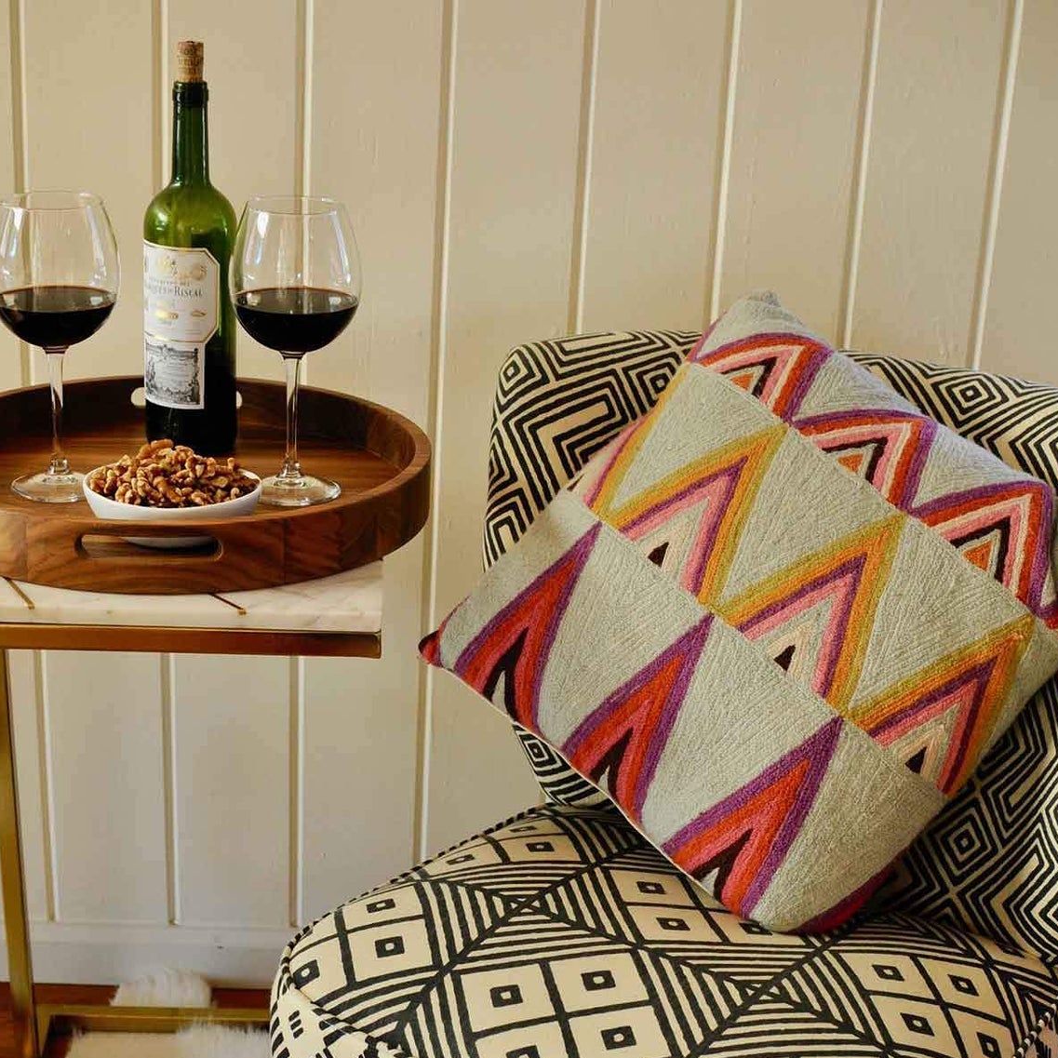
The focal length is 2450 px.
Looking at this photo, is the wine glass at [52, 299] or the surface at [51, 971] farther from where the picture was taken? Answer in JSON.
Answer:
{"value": "surface at [51, 971]"}
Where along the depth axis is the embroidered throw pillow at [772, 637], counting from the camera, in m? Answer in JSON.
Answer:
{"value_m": 1.898}
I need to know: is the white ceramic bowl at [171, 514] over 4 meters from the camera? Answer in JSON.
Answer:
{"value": false}
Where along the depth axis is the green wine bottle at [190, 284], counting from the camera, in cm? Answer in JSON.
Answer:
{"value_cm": 197.8}
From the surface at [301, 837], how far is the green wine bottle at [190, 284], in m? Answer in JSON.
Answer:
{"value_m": 0.746}
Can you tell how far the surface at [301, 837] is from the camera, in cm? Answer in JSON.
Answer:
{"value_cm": 254.2}
